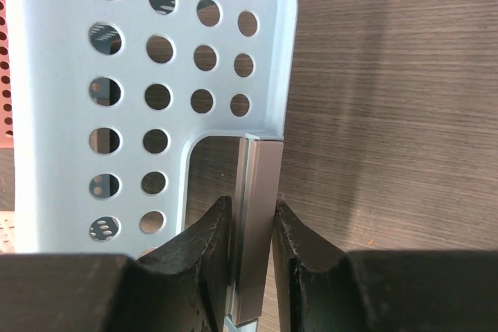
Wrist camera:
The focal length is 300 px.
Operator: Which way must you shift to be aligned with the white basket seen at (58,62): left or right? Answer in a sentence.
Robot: That's left.
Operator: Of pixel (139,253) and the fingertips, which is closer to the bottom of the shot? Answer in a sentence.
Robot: Pixel (139,253) is closer to the bottom edge than the fingertips.
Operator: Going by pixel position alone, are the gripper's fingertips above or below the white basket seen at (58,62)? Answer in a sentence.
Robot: In the 2D image, the gripper's fingertips are below the white basket seen at (58,62).
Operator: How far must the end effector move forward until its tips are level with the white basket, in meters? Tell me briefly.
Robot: Close to 0.017 m.
